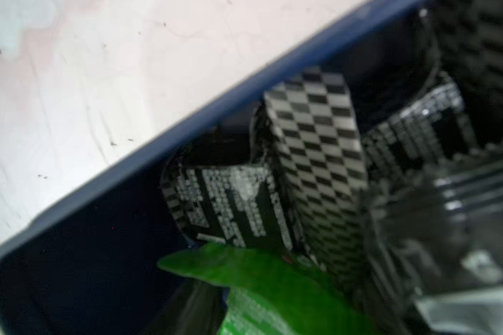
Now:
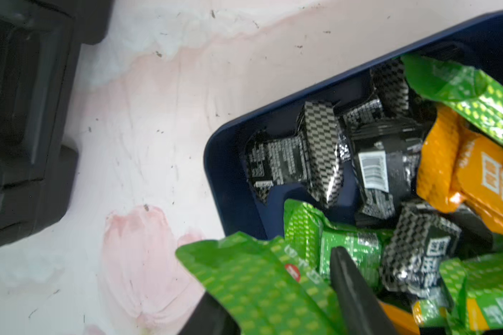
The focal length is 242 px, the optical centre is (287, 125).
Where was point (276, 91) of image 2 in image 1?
[199, 89]
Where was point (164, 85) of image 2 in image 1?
[23, 102]
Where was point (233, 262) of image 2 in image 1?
moved
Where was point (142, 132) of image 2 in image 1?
[20, 179]
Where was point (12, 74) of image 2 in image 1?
out of view
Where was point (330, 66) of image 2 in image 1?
[292, 21]
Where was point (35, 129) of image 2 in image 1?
out of view
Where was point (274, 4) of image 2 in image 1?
out of view
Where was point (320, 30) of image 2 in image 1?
out of view
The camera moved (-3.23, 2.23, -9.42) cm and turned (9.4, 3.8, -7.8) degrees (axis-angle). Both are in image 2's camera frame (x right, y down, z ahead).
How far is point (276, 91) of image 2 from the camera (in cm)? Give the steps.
Match in image 1: (199, 89)
Lens distortion: small
With the camera's turn undone = (199, 89) rotated by (-9.4, -3.8, 7.8) degrees = (185, 116)
Shift in x = 185 - 276 = -91 px
Pixels from centre = 185 - 287 = -102 px
Depth = (focal length * move right - pixels from centre * move ahead) / shift = (242 * (-3.23) - (-102) * (-9.42)) / (-91) = (-781.66 - 960.84) / (-91) = -1742.5 / (-91) = 19.1 cm
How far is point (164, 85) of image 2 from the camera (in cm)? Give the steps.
Match in image 1: (23, 102)
Lens distortion: small
With the camera's turn undone = (23, 102) rotated by (-9.4, -3.8, 7.8) degrees = (-7, 102)
Shift in x = -7 - 164 = -171 px
Pixels from centre = -7 - 287 = -294 px
Depth = (focal length * move right - pixels from centre * move ahead) / shift = (242 * (-3.23) - (-294) * (-9.42)) / (-171) = (-781.66 - 2769.48) / (-171) = -3551.14 / (-171) = 20.8 cm
